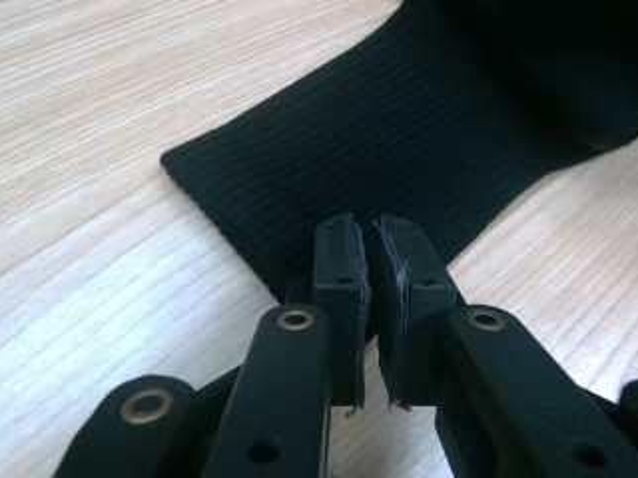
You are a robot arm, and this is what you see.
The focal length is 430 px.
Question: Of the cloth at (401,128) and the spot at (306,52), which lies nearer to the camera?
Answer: the cloth at (401,128)

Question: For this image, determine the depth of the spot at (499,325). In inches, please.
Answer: 2.6in

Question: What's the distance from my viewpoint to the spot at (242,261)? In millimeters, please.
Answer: 112mm

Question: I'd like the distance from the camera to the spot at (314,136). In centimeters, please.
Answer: 12.2cm

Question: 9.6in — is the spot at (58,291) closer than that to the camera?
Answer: yes

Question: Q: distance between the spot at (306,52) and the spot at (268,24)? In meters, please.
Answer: 0.019m

